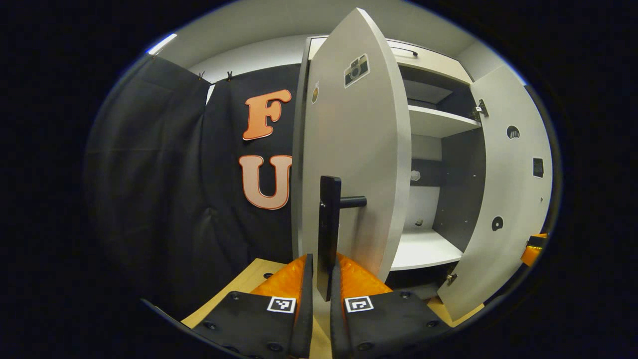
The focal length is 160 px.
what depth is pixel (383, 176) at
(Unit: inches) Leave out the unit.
3.7
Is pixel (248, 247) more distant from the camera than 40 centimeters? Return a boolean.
True
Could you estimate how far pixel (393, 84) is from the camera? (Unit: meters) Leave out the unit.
0.078
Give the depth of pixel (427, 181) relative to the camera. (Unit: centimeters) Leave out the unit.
54.9
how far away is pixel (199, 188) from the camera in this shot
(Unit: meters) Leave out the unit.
0.721
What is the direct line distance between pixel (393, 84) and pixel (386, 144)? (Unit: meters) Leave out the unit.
0.049
